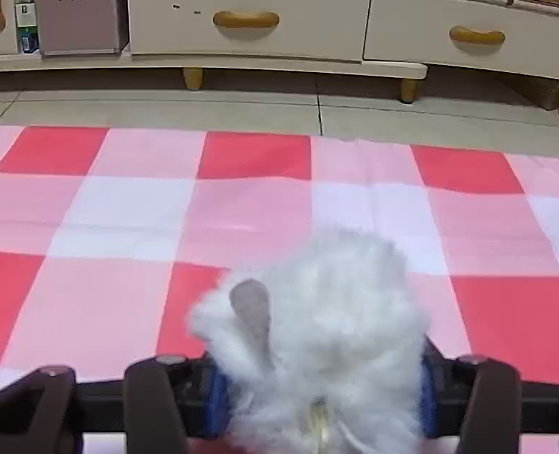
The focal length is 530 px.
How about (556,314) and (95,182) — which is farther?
(95,182)

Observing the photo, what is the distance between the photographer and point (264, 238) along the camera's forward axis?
0.202 metres

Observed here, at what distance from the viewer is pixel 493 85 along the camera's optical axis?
1297mm

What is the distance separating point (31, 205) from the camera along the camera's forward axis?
0.210m

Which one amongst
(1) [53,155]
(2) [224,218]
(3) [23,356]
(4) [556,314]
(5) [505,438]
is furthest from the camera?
(1) [53,155]

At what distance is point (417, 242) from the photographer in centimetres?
20.3

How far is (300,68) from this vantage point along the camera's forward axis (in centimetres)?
111.1

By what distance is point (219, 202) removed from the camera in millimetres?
216

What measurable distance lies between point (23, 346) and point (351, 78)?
1188 mm

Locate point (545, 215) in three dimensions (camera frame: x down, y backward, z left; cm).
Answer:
(-0.5, -21.8, -11.9)

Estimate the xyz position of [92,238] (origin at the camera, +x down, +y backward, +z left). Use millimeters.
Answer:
(5, -196, 72)

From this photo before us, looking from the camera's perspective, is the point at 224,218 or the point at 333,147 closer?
the point at 224,218

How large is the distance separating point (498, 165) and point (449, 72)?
1.188 m

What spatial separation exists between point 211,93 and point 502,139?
0.650 metres

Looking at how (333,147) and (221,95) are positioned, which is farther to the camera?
(221,95)

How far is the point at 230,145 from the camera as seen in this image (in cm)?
24.8

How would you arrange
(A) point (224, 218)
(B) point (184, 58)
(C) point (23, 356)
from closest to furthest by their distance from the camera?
1. (C) point (23, 356)
2. (A) point (224, 218)
3. (B) point (184, 58)

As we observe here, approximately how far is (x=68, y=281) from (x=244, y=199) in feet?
0.258

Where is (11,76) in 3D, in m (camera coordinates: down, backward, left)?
(-0.379, -1.217, 0.700)

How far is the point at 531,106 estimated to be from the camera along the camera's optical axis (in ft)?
3.991

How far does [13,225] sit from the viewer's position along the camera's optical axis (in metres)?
0.200

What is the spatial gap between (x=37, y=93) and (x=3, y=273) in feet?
3.689

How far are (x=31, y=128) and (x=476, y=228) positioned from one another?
0.731ft
